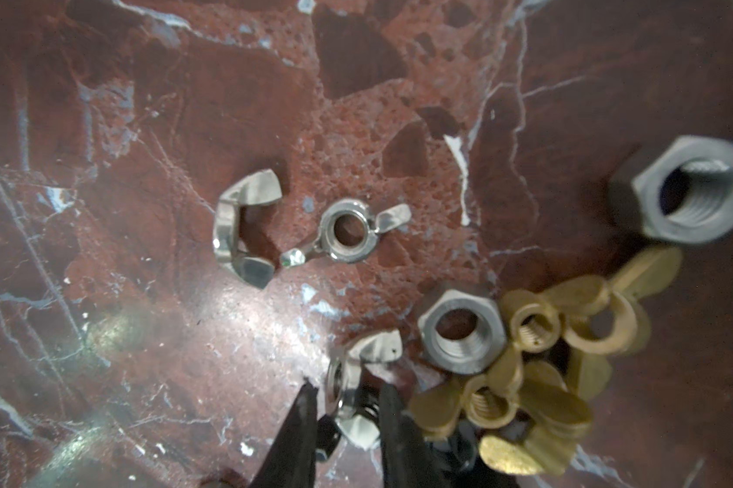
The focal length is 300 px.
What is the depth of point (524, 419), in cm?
10.3
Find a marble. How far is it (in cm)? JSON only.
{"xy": [127, 85], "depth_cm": 10.6}
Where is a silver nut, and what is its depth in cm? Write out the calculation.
Position in the image: (684, 222)
Edge pixels: (683, 136), (683, 243)
Apparent span = 243 - 136 = 107 px
Physical span ~ 2.5 cm
Depth = focal length * physical span / apparent span = 300 * 2.5 / 107 = 7.0 cm
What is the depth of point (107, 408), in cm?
13.4
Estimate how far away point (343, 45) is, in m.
0.091
